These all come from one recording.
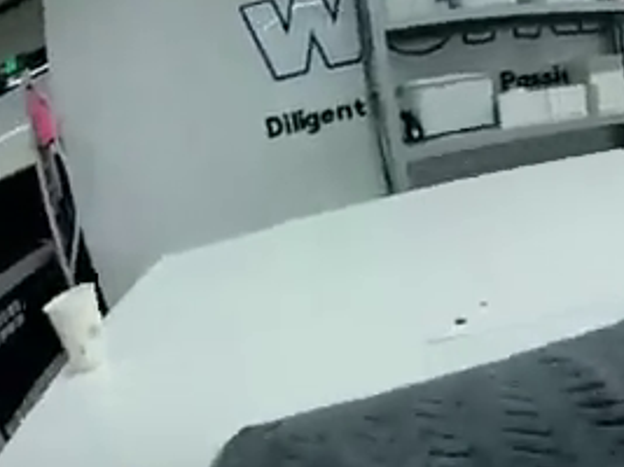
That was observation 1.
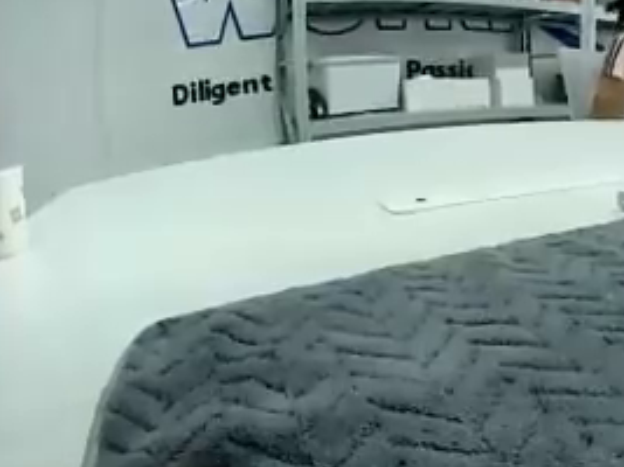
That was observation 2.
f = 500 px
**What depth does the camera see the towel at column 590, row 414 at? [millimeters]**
126

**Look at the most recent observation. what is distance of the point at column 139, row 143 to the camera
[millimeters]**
2469

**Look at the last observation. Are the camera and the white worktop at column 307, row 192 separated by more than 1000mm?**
Nope

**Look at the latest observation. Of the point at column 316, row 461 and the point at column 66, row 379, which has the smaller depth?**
point at column 316, row 461

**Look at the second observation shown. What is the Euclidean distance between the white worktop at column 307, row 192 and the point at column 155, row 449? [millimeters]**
377

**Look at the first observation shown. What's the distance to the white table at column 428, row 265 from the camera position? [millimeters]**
547

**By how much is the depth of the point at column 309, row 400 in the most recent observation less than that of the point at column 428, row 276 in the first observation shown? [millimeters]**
355

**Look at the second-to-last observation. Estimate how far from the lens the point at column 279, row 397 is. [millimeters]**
369

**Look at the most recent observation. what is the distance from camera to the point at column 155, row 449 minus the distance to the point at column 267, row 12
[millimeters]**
-2310

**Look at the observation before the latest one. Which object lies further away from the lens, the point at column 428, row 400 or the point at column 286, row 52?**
point at column 286, row 52

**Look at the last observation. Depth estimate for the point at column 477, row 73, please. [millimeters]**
2759

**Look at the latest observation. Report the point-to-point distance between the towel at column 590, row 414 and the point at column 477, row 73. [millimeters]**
2959

